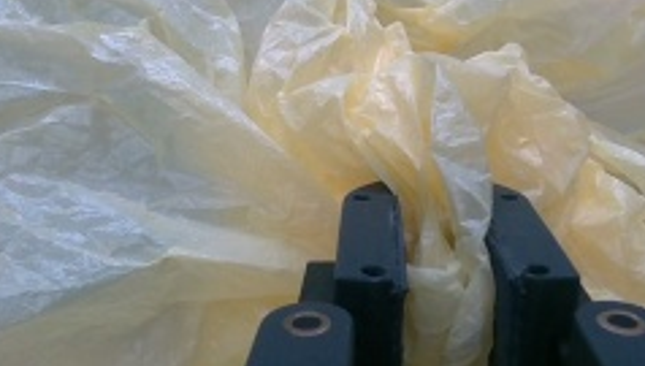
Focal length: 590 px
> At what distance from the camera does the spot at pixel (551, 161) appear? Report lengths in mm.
141
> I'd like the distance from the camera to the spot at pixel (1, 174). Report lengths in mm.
173
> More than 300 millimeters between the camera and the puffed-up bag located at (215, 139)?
No.
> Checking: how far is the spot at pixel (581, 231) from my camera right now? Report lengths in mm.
139
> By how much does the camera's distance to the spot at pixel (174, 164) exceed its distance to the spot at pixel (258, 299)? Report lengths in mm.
25
